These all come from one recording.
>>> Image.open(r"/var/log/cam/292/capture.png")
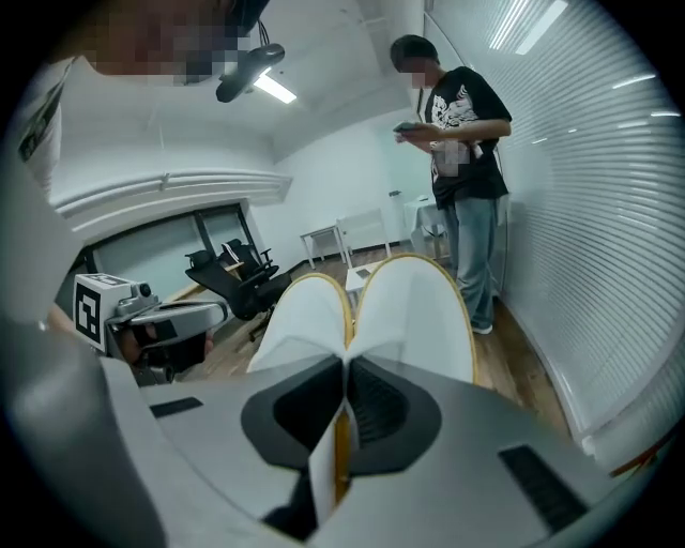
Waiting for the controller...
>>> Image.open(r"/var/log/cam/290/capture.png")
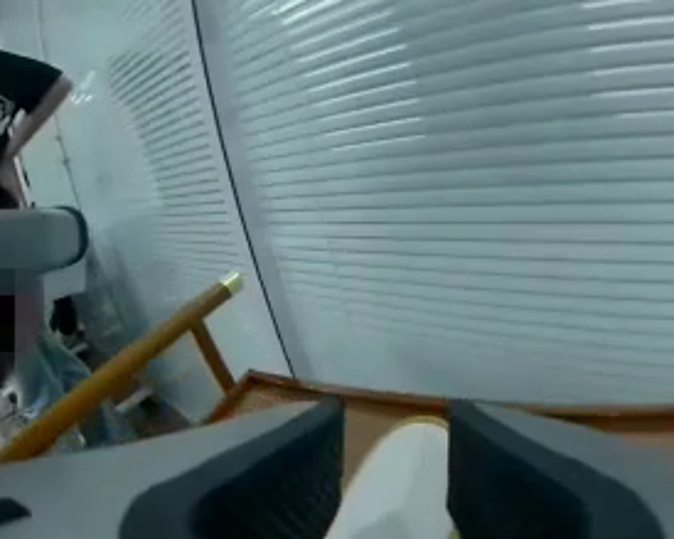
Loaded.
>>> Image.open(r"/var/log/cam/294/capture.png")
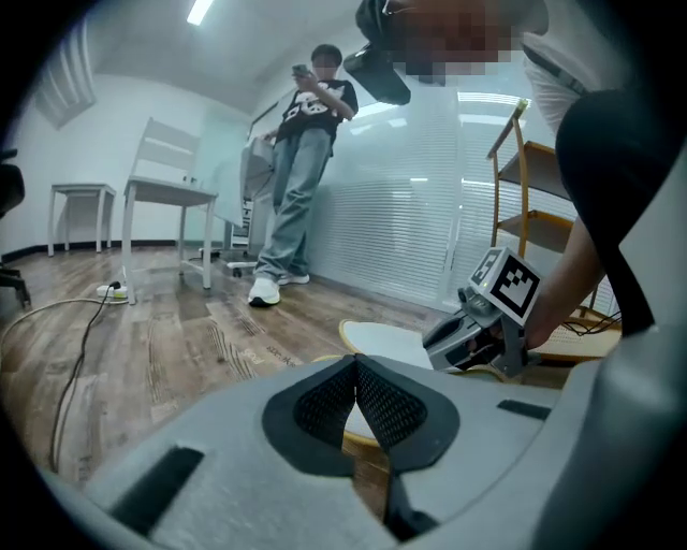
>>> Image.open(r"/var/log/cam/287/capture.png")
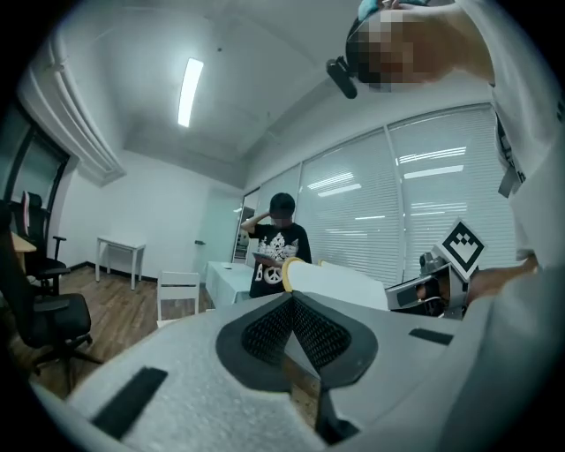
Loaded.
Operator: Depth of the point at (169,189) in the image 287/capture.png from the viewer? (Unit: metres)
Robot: 2.1
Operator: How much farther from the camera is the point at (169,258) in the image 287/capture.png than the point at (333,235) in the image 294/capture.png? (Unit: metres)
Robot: 0.9
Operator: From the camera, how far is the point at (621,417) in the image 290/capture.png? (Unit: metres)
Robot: 0.3
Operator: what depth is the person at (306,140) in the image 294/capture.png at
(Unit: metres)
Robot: 0.6
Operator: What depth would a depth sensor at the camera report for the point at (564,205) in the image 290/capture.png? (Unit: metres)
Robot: 0.3
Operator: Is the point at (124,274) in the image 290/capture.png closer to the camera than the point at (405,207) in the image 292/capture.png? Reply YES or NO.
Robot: YES
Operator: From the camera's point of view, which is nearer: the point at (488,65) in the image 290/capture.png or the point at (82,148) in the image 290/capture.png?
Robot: point at (488,65) in the image 290/capture.png
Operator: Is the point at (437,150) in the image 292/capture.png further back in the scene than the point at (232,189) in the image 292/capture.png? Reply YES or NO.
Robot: NO
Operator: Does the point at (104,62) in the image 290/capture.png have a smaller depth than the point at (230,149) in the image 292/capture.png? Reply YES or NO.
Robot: YES
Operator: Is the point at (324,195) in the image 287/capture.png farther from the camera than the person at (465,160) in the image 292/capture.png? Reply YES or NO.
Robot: YES
